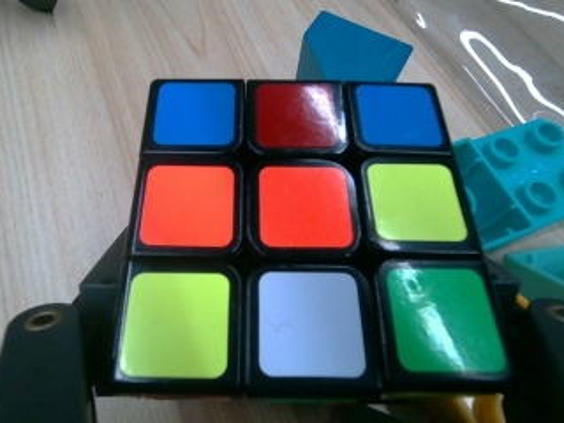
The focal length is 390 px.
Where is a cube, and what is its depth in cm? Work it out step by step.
Pixel: (311, 233)
Edge pixels: (128, 237), (479, 243)
Span in the image = √((479 - 128)² + (243 - 237)²) = 351 px
Real span ≈ 6.3 cm
Depth = focal length × real span / span in the image = 390 × 6.3 / 351 = 7.0 cm
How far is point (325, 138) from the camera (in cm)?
7.8
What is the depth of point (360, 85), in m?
0.08
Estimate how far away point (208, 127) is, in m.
0.08
